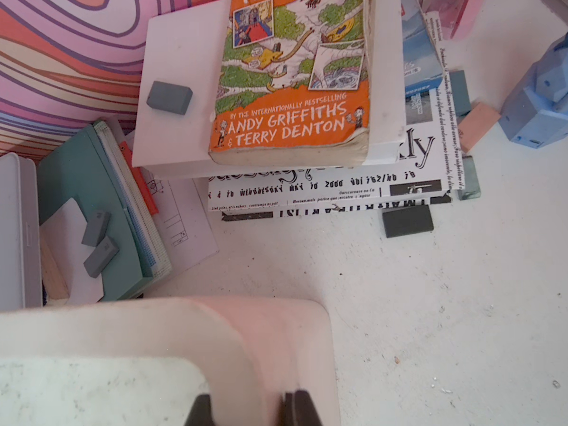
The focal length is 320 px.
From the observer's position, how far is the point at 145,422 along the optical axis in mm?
115

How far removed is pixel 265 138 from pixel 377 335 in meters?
0.215

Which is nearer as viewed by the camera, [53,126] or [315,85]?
[315,85]

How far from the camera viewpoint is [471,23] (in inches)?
14.69

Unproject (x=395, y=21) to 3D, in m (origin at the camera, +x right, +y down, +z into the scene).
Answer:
(0.094, -0.151, 0.289)

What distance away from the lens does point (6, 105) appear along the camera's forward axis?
359 millimetres

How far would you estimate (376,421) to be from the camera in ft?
1.012

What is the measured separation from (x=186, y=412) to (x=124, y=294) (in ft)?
0.927

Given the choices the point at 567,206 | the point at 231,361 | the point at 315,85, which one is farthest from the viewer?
the point at 567,206

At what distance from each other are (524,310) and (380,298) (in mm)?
125

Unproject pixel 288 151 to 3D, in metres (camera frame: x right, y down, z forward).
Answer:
(0.002, -0.045, 0.253)

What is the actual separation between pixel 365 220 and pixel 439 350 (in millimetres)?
137

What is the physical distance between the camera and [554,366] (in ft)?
0.965

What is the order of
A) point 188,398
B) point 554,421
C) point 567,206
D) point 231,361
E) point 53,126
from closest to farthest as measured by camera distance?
1. point 231,361
2. point 188,398
3. point 554,421
4. point 567,206
5. point 53,126

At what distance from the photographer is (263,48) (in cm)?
28.2

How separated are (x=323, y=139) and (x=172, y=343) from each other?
191mm

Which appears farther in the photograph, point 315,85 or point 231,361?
point 315,85

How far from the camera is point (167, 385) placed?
116 millimetres

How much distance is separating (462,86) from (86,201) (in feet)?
1.528

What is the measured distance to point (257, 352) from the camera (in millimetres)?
77

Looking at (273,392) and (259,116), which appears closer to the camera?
(273,392)

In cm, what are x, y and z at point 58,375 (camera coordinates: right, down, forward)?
(-9.8, 6.5, 12.7)

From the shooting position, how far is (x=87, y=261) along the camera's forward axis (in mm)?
370
